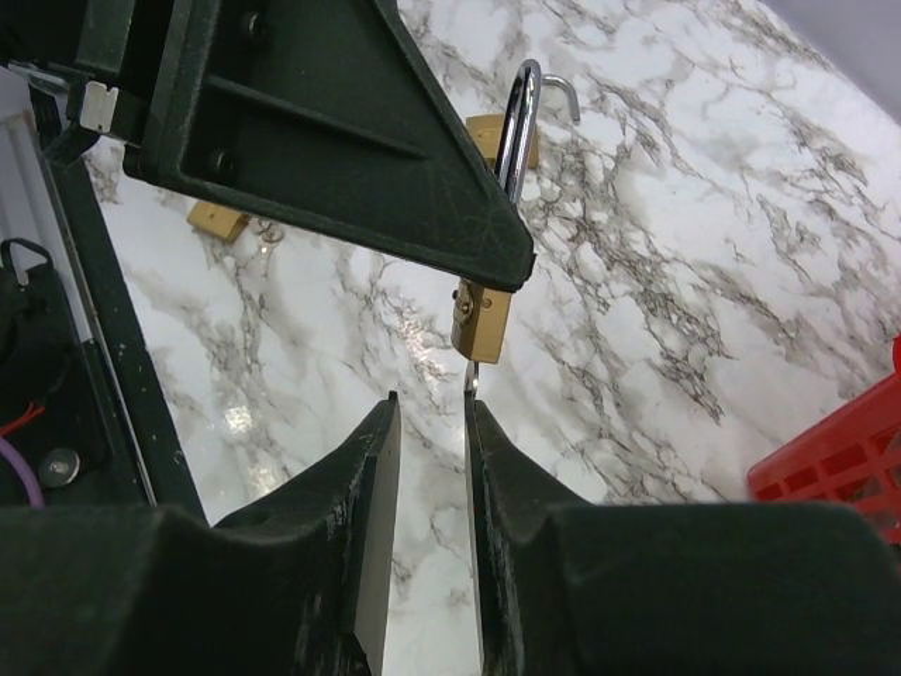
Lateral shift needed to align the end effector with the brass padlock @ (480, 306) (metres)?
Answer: 0.013 m to the right.
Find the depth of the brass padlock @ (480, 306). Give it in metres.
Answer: 0.134 m.
